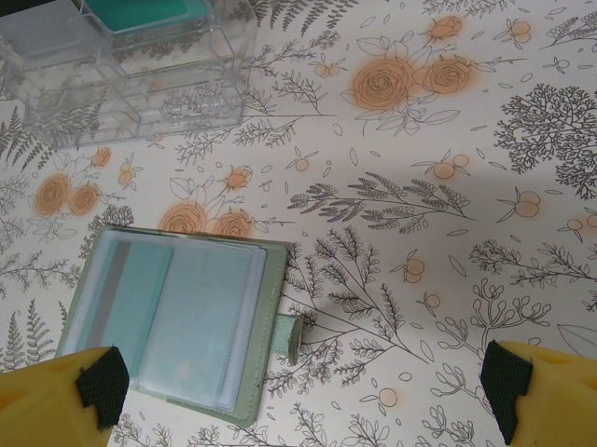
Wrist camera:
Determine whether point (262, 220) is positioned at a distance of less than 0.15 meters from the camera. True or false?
false
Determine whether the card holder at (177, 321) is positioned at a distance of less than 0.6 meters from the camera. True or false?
true
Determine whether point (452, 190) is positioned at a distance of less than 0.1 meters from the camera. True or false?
false
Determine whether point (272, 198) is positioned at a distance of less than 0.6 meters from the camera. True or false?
true
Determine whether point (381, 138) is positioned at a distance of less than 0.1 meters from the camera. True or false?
false
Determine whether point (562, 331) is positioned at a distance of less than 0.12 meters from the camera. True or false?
false
